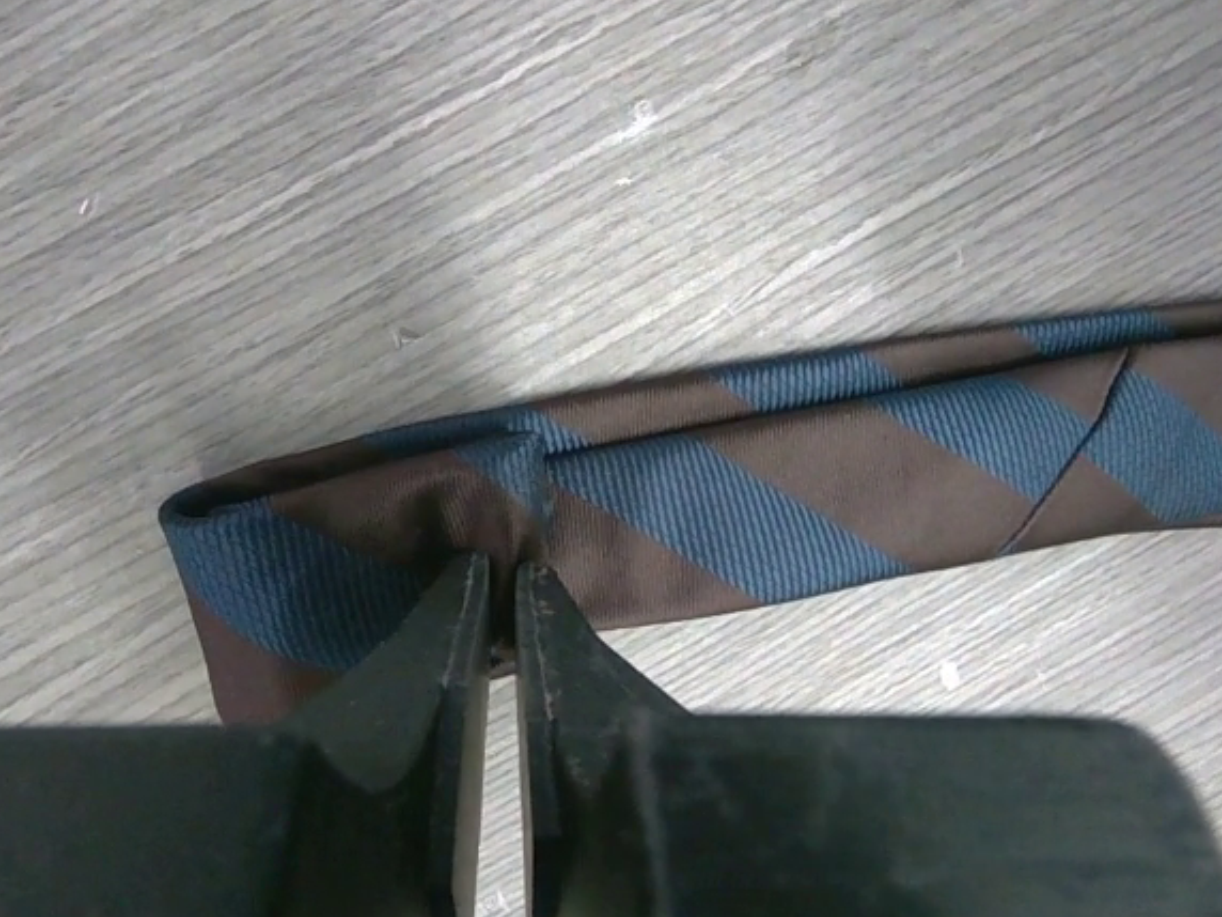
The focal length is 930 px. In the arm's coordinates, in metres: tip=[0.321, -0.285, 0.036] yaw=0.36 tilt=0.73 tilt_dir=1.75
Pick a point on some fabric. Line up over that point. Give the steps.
Fabric: pixel (804, 486)
Spot straight below the gripper: (477, 548)
Offset right in the image ~ 0.056 m
Offset up in the image ~ 0.013 m
Image right, in the arm's axes = (cos(yaw), sin(yaw)) = (cos(0.36), sin(0.36)) = (0.936, 0.352)
Image up, in the arm's axes = (-sin(yaw), cos(yaw)) = (-0.352, 0.936)
Move = offset right * image right + offset up * image up = 0.056 * (0.936, 0.352) + 0.013 * (-0.352, 0.936) = (0.048, 0.032) m
Target = tip + move = (0.321, -0.285) + (0.048, 0.032) = (0.369, -0.253) m
Distance to move = sqrt(0.048**2 + 0.032**2) = 0.058 m
Already lined up (within 0.02 m)? 0.058 >= 0.02, so no
